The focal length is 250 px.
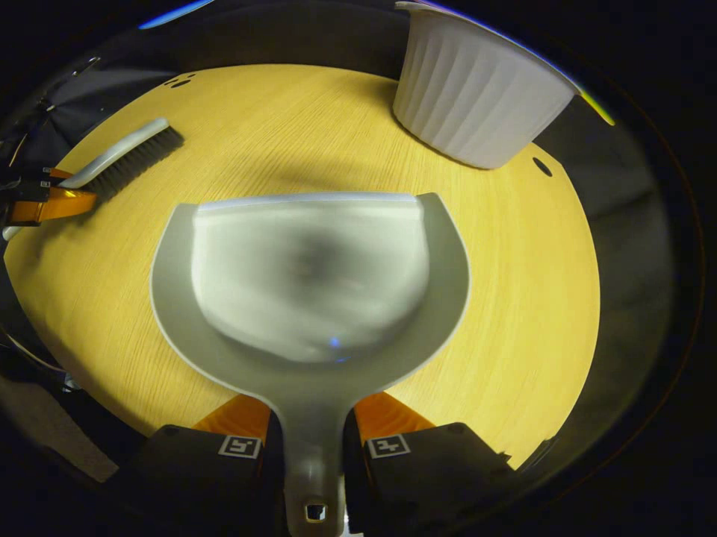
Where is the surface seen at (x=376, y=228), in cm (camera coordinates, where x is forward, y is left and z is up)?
(17.3, -1.3, 3.3)

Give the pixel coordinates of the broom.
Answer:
[120, 156]

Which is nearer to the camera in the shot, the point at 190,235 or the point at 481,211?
the point at 190,235

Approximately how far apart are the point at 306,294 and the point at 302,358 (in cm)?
4.9

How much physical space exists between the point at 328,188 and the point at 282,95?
216mm

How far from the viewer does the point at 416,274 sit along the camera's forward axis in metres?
0.169

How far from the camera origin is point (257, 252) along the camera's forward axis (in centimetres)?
15.7

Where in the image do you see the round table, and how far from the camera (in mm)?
(505, 298), 204 mm

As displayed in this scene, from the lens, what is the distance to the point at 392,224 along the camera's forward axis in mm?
175

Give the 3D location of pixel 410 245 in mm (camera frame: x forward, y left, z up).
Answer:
(174, -39, 19)

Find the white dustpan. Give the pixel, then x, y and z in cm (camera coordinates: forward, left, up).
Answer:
(311, 284), at (15.9, 3.2, -1.2)

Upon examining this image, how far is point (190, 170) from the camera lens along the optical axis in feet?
0.592

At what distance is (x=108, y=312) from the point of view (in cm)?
12.1

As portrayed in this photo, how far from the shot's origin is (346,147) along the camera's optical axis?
0.221 meters

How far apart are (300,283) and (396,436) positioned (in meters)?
0.122

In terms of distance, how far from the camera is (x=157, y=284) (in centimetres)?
10.9

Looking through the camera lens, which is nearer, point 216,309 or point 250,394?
point 250,394

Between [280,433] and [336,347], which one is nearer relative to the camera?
[280,433]

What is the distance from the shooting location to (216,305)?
0.468 feet

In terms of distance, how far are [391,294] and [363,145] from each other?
181 millimetres

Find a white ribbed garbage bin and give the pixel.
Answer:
[475, 97]
